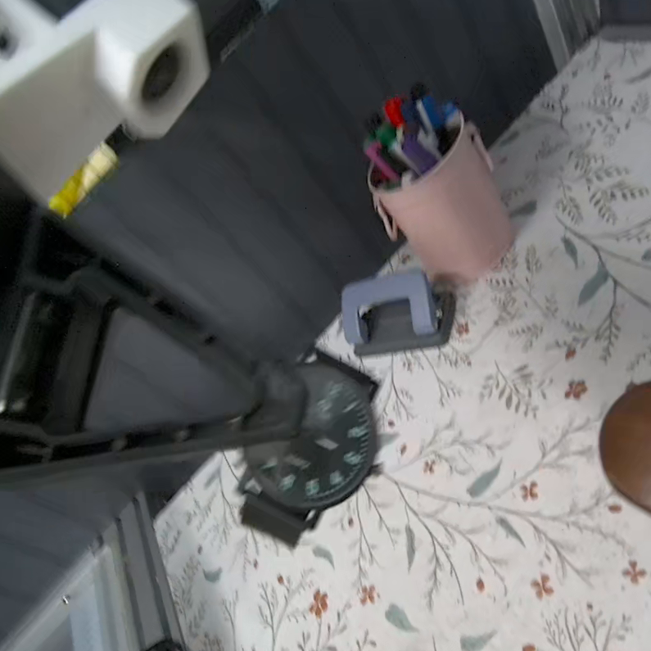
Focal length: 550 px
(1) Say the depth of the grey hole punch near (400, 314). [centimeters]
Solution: Around 53.6 cm
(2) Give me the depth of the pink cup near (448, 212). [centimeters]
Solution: Around 46.9 cm
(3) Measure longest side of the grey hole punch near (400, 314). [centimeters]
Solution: Around 11.2 cm
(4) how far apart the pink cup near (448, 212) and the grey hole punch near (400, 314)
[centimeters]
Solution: Around 10.6 cm
